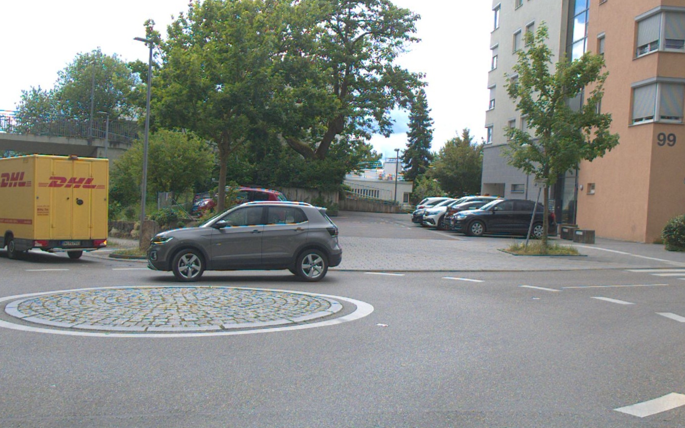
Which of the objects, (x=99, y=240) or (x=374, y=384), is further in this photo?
(x=99, y=240)

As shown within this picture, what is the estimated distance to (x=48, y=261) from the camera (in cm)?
2088

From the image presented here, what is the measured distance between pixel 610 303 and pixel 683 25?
76.8 feet

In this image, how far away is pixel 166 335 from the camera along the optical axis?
916 centimetres

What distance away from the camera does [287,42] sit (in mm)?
27841

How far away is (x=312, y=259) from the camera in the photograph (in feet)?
53.8

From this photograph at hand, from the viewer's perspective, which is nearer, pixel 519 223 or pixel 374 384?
pixel 374 384

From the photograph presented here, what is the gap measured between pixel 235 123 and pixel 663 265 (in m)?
14.3

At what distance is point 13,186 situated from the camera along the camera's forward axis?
21.1 meters

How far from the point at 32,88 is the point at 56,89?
8.17 feet

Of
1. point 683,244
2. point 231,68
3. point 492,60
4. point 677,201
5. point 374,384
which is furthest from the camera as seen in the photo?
point 492,60

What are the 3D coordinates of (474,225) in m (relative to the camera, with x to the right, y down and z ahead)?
(5.49, 0.44, 33.45)

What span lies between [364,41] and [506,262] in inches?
1498

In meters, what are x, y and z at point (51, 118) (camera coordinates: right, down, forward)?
(-20.15, -6.30, 54.03)

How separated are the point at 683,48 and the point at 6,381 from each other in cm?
3213

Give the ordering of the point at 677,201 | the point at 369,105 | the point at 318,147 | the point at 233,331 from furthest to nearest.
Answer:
the point at 318,147 → the point at 369,105 → the point at 677,201 → the point at 233,331

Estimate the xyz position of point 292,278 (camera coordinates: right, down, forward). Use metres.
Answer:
(-1.07, 1.31, 16.93)

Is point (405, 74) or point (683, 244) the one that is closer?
point (683, 244)

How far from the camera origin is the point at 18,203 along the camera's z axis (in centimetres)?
2085

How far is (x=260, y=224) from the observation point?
657 inches

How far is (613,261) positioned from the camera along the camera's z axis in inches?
857

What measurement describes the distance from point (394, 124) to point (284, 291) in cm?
4104

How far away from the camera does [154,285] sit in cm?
1472
